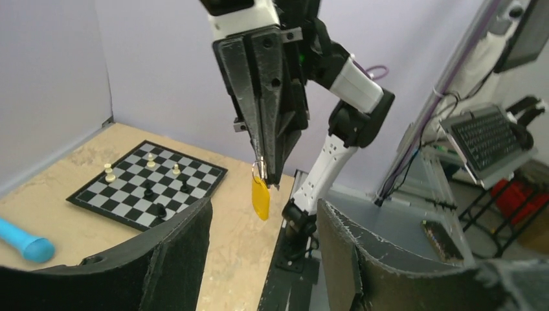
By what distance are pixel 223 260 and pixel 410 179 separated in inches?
32.10

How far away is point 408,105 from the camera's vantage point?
2.578 feet

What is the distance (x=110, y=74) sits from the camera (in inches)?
38.43

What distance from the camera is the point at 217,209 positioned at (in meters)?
0.812

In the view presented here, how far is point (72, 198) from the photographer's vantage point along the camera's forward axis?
2.362ft

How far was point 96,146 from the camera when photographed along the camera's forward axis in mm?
916

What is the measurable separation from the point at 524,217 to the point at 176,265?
109.25 inches

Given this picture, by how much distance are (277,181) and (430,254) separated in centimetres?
81.3

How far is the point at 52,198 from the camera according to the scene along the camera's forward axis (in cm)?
72.9

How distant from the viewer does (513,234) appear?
202.3 centimetres

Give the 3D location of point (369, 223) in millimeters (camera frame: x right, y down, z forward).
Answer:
(289, 210, 886)

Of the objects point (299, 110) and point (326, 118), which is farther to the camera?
point (326, 118)

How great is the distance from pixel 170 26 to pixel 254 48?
0.748 meters

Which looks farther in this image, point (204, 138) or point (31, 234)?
point (204, 138)

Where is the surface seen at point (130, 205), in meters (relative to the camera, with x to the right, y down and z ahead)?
(-0.397, 0.126, 0.739)

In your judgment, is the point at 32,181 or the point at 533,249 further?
the point at 533,249

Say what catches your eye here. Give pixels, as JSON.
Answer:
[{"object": "keyring", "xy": [259, 170]}]

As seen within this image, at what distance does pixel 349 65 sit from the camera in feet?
1.336
